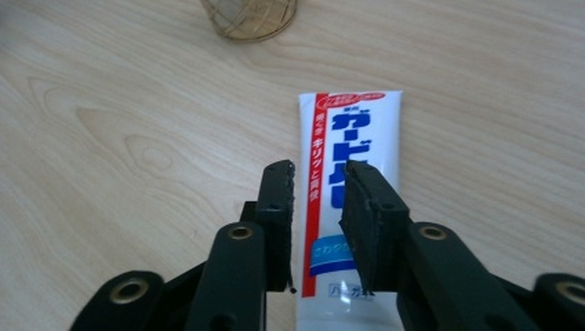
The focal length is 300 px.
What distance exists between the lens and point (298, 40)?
0.222 m

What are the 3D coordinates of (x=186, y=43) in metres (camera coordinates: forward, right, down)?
(0.240, -0.084, -0.098)

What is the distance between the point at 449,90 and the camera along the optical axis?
18.2 centimetres

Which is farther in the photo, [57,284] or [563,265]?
[57,284]

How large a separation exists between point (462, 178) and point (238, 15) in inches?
7.00

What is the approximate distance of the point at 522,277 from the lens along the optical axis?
0.431 ft

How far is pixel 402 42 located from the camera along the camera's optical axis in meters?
0.207

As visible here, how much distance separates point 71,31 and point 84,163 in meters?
0.158

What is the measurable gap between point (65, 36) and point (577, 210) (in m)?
0.388

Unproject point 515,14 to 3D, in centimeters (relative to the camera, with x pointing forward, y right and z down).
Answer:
(20.3, 15.3, -10.3)

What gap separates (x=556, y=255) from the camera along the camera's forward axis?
0.437ft

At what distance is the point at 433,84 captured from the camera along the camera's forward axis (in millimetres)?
186

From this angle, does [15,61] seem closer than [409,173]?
No

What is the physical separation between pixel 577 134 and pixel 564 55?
58 mm

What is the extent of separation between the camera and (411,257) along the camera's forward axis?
67 mm

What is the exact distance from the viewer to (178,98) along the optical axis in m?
0.212

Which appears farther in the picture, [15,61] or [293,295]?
[15,61]
